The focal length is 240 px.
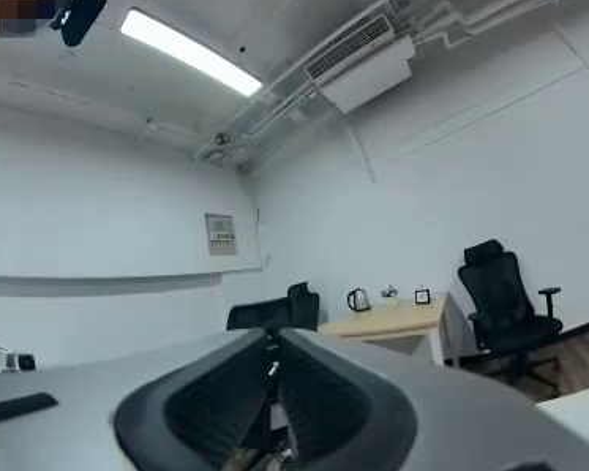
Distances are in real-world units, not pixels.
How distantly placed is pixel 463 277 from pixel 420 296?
413 mm

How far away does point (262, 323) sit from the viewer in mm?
1036

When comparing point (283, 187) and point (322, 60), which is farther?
point (283, 187)

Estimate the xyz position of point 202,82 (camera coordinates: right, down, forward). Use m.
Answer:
(-0.955, -1.620, 2.123)

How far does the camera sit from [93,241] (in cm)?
184.4

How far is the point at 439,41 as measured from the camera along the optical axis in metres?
1.963

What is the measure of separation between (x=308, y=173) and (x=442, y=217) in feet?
5.533

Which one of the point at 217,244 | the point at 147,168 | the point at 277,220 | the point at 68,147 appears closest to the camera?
the point at 68,147

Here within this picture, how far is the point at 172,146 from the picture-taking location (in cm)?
280.9

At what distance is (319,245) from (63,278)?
8.972 ft

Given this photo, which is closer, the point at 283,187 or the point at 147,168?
the point at 147,168

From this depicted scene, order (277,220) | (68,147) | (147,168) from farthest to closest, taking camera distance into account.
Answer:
1. (277,220)
2. (147,168)
3. (68,147)

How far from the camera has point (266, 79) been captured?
2435 mm

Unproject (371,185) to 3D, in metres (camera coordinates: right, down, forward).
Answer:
(0.855, -0.535, 2.547)

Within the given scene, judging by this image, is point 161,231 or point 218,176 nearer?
point 161,231

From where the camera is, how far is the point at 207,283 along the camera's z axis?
2.836 metres

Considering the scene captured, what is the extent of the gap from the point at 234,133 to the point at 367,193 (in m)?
1.941

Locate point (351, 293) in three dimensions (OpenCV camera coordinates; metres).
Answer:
(0.556, 0.564, 2.307)

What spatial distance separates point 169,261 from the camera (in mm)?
2471

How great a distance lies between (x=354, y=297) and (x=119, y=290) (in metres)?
2.319

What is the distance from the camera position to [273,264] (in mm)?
3392

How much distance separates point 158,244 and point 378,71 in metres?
2.921

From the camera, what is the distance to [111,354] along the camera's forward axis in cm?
176.7
